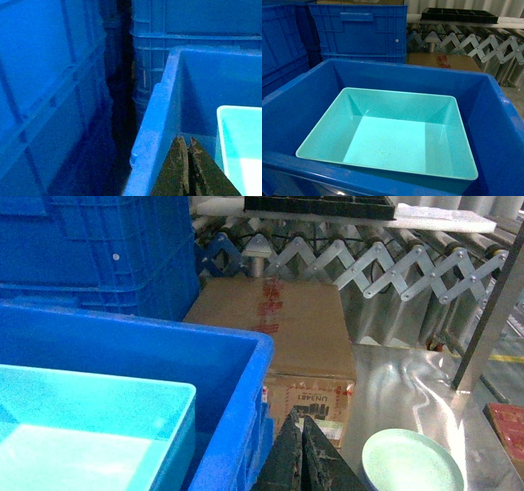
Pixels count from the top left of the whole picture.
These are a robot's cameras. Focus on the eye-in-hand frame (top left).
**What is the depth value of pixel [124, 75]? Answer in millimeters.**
657

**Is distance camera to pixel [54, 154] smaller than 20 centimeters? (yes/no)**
No.

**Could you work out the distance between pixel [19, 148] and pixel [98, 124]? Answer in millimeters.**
242

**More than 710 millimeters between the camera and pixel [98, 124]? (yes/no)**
No.

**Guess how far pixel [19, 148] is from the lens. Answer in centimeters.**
31.4

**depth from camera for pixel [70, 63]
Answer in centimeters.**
41.2

